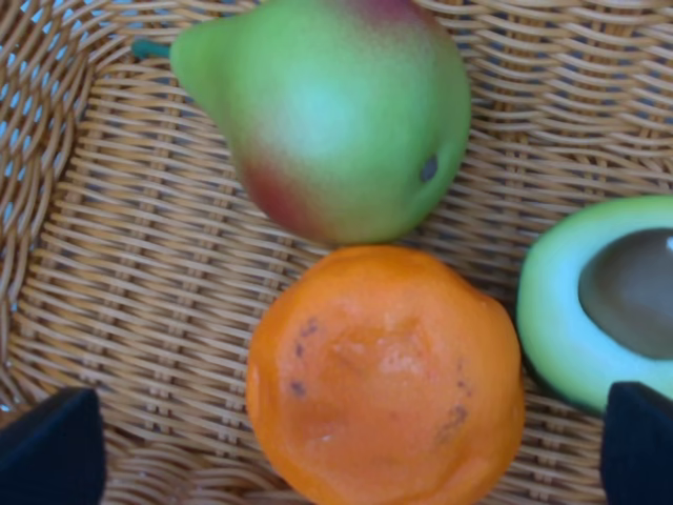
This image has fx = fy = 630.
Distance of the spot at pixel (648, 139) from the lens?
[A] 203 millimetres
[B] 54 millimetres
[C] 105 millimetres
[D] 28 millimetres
[A]
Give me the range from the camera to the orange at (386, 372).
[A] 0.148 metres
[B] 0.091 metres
[A]
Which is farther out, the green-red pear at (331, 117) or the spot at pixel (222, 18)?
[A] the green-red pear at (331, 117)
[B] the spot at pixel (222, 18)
[B]
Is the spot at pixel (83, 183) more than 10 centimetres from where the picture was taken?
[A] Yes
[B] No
[A]
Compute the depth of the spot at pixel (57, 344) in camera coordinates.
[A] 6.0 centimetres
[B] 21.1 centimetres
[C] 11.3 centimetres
[B]
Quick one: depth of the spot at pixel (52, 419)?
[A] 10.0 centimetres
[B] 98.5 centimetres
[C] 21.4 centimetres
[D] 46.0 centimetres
[A]
